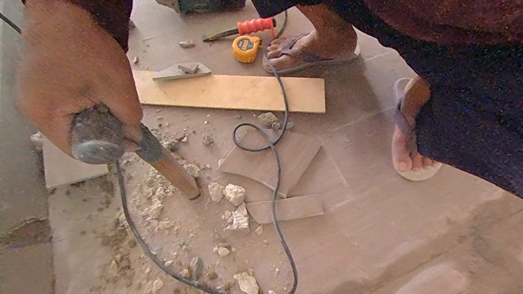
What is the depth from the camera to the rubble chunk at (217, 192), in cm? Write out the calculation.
Edges: (216, 182), (216, 202)
Real size parallel to the image plane ≈ 4.0 cm
Size in pixels = 202 - 182 = 20 px
Focal length ≈ 230 px
Distance from the camera = focal length · real size / size in pixels = 230 · 4.0 / 20 = 46.0 cm
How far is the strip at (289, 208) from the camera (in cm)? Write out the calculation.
Edges: (250, 214), (322, 204)
Real size parallel to the image plane ≈ 14.3 cm
Size in pixels = √((322 - 250)² + (214 - 204)²) = 73 px
Distance from the camera = focal length · real size / size in pixels = 230 · 14.3 / 73 = 45.1 cm
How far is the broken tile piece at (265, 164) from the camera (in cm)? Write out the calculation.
Edges: (217, 170), (321, 146)
Real size parallel to the image plane ≈ 23.1 cm
Size in pixels = √((321 - 217)² + (170 - 146)²) = 107 px
Distance from the camera = focal length · real size / size in pixels = 230 · 23.1 / 107 = 49.7 cm
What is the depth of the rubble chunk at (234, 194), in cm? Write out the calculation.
Edges: (225, 186), (243, 202)
Real size parallel to the image plane ≈ 4.7 cm
Size in pixels = √((243 - 225)² + (202 - 186)²) = 24 px
Distance from the camera = focal length · real size / size in pixels = 230 · 4.7 / 24 = 45.0 cm
